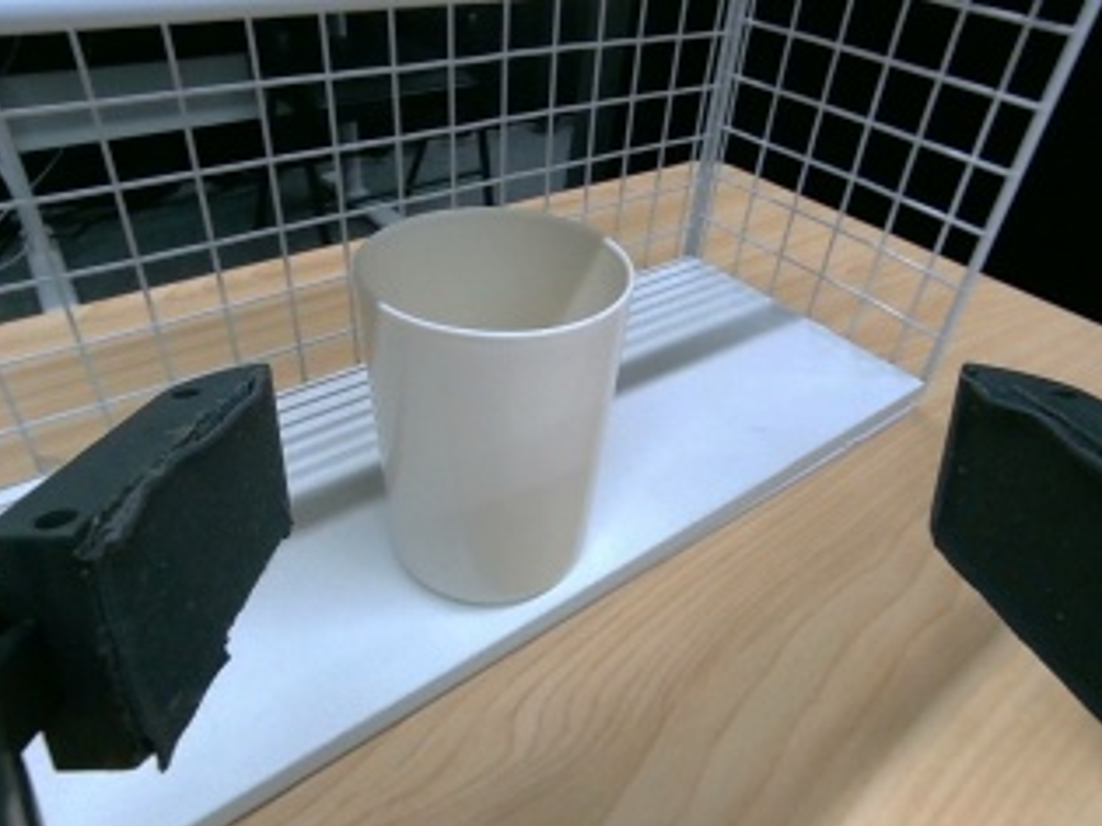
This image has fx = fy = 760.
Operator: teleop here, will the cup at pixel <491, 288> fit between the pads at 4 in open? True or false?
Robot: true
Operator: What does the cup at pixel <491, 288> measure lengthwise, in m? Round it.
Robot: 0.12 m
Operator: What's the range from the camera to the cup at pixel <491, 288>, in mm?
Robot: 235 mm
